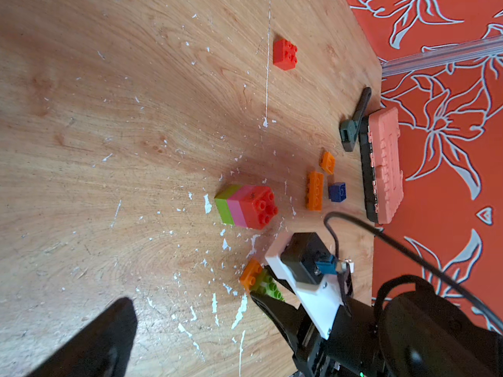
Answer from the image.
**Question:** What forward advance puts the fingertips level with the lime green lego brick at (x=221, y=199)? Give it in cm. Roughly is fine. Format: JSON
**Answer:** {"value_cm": 17}

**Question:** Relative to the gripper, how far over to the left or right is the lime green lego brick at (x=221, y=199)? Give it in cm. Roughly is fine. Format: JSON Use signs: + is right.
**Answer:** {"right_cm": -4}

